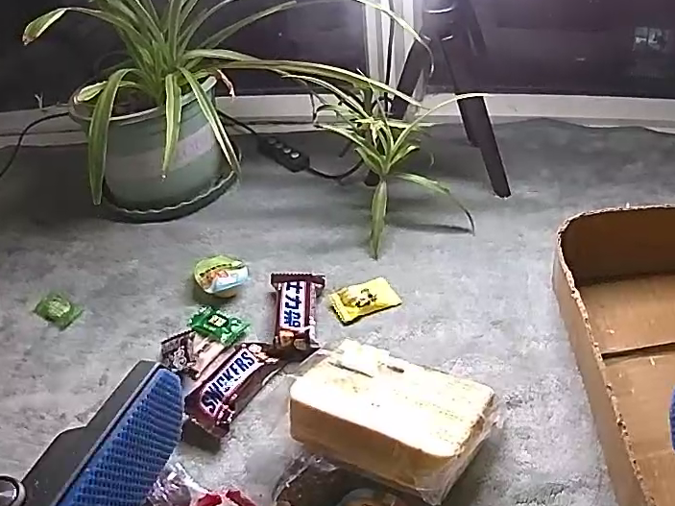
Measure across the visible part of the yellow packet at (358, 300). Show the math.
Actual size ≈ 4.8 cm
Endpoints: (333, 310), (391, 288)
Size in pixels = √((391 − 333)² + (310 − 288)²) = 62 px
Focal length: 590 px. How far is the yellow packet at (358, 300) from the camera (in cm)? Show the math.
Depth = focal length × actual size / size in pixels = 590 × 4.8 / 62 = 45.7 cm
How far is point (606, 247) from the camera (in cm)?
43.4
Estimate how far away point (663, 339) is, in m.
0.394
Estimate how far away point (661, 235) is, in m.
0.434
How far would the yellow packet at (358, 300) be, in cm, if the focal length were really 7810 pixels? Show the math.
Depth = focal length × actual size / size in pixels = 7810 × 4.8 / 62 = 604.6 cm
